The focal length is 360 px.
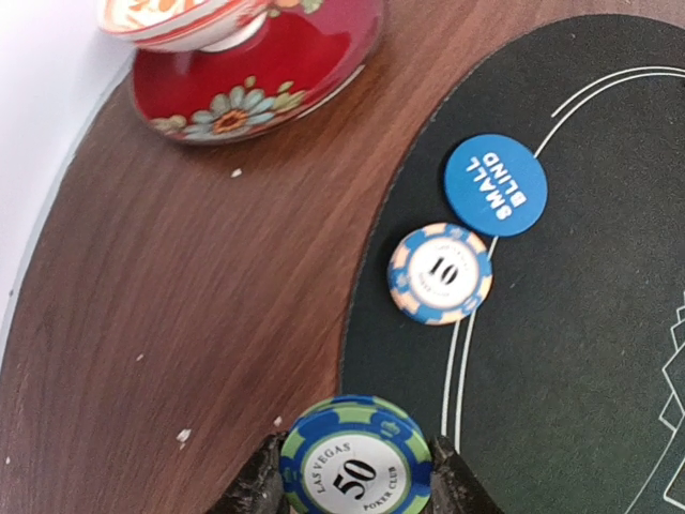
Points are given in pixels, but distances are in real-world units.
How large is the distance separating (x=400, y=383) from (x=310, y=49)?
17.5 centimetres

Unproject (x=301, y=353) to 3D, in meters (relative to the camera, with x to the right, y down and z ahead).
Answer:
(-0.023, 0.038, 0.158)

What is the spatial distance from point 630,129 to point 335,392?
0.208 metres

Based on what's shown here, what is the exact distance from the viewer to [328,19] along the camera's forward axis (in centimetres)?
17.1

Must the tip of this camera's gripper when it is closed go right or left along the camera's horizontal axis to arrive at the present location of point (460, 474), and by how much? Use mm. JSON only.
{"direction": "right", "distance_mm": 23}

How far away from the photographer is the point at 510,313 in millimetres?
146

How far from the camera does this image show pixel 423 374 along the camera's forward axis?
0.147 m

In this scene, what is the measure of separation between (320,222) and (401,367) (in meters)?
0.074

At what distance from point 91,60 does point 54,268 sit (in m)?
0.151

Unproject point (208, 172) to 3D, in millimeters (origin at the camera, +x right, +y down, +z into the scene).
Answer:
(-76, -50, 176)

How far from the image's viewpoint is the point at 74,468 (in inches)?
6.52

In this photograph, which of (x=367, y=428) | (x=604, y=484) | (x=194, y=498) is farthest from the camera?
(x=194, y=498)

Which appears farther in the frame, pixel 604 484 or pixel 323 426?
pixel 604 484

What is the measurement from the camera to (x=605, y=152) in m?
0.148

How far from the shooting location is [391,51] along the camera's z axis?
0.565ft

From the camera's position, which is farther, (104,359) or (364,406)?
(104,359)

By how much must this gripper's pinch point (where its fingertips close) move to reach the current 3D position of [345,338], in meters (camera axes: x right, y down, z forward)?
(-0.004, -0.022, 0.060)

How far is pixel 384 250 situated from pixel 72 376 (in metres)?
0.206

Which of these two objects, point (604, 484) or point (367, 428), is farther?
point (604, 484)

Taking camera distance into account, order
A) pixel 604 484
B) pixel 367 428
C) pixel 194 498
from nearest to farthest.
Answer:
pixel 367 428 → pixel 604 484 → pixel 194 498

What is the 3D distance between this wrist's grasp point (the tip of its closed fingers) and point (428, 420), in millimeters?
62

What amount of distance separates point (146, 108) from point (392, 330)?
176 mm

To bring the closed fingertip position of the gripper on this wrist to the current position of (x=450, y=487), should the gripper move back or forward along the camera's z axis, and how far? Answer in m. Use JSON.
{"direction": "back", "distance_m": 0.028}

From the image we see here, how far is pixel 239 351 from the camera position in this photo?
0.161m

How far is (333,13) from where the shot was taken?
0.170 m

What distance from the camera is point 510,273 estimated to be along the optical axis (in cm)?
14.8

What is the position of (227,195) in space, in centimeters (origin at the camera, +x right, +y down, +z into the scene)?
(-6.3, -3.7, 17.2)
